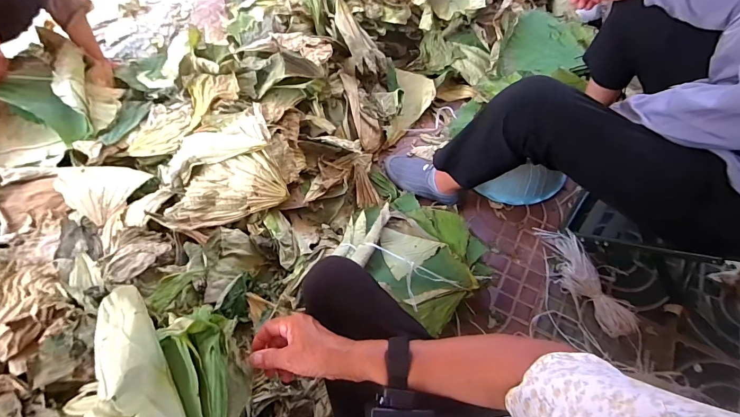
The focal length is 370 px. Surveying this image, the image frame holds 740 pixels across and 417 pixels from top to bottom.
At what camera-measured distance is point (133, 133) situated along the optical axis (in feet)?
3.742

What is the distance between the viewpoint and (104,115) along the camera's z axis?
1162mm

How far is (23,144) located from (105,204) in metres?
0.368

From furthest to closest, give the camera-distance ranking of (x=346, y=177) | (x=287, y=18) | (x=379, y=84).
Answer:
(x=379, y=84) > (x=287, y=18) > (x=346, y=177)

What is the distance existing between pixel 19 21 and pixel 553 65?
1692 mm

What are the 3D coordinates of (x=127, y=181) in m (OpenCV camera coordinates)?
(-0.665, -0.075, 1.042)

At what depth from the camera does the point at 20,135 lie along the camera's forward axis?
111.5cm

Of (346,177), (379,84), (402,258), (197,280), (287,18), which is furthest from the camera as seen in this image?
(379,84)

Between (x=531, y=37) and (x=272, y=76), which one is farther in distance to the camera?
(x=531, y=37)

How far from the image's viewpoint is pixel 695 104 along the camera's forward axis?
53.4 centimetres

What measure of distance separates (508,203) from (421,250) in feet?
1.116

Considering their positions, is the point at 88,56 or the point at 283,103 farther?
the point at 88,56

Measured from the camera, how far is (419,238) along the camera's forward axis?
3.082 feet

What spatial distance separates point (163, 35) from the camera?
151.2 centimetres

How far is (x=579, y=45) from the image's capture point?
4.070 feet

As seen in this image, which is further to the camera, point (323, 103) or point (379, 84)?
point (379, 84)

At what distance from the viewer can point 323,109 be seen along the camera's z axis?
3.668 ft

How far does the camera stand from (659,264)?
851 mm

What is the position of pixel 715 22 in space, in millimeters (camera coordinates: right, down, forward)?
(706, -379, 712)

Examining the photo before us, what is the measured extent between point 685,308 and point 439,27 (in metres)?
1.134

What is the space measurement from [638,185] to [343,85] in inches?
32.42

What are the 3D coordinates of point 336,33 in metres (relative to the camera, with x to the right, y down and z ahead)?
(-0.106, -0.558, 1.168)

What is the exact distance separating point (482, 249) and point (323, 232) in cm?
42.6
